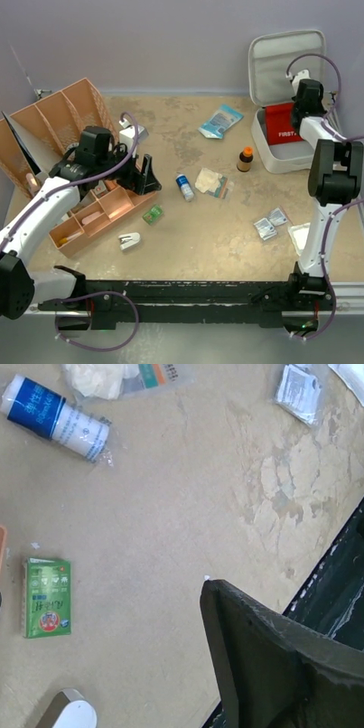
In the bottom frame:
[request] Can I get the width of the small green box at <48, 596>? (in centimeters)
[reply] 3.4 cm
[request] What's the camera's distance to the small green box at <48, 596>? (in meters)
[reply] 0.288 m
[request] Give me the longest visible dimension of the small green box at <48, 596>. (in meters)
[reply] 0.058 m
